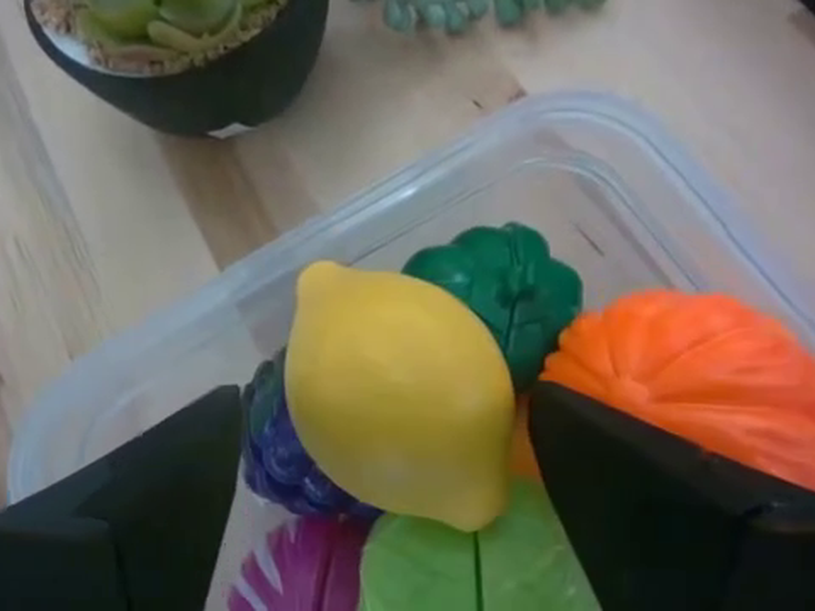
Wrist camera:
As a shutter curtain closes across the frame starting from the left, which is hidden last, the yellow lemon or the spiky potted plant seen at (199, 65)? the yellow lemon
If every pixel's x is replaced by image width minus x, does the yellow lemon then sit to the right or left of the spiky potted plant? left
A list sorted from nearest to farthest from the camera puts the spiky potted plant before the yellow lemon. Is that order correct or wrong? wrong
Cropping away the upper part of the picture bit by bit, which of the spiky potted plant or the yellow lemon is the last to remain? the yellow lemon
